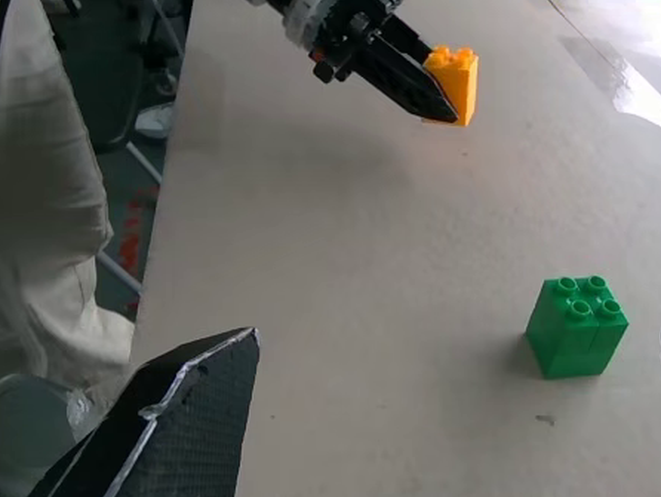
[request] Which way should the camera pan to bring the green cube at pixel (x=578, y=322) to the centre of the view, right or left?
[reply] right
[request] In standard image coordinates, is the x value of the green cube at pixel (x=578, y=322) greater than half the image width?
[reply] yes
